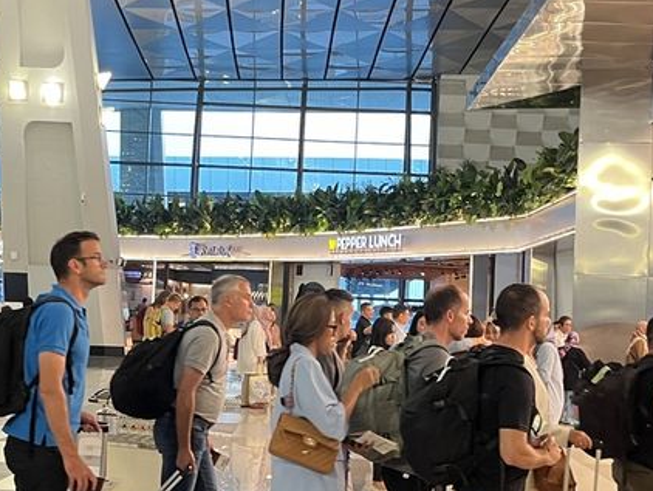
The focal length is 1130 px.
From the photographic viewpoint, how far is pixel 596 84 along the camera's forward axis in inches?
522

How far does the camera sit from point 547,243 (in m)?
19.1

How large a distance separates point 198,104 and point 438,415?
2737 centimetres

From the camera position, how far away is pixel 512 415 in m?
3.69

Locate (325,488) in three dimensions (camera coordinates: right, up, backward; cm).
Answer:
(0, -85, -392)

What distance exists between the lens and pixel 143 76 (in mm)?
29524

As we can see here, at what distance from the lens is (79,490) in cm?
396

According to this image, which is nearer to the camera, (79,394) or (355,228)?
(79,394)

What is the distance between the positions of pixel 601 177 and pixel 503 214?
22.1 feet

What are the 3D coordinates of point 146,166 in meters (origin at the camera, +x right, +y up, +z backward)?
(-4.94, 2.16, -30.75)

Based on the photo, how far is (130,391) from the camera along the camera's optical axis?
4765 mm

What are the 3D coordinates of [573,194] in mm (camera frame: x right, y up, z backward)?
(3370, 696, -15563)

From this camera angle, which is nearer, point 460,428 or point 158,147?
point 460,428

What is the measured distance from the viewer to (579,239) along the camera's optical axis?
13551 mm

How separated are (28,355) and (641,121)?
34.7ft

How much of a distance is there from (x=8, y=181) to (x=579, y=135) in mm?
7695

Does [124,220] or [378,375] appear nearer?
[378,375]

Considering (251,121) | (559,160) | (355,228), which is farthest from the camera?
(251,121)

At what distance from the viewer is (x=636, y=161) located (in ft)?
43.5

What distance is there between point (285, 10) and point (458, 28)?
3.69m

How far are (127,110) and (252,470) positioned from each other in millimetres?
22199

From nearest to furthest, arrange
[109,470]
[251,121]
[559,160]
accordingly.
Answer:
[109,470]
[559,160]
[251,121]

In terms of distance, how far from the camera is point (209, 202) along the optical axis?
1122 inches
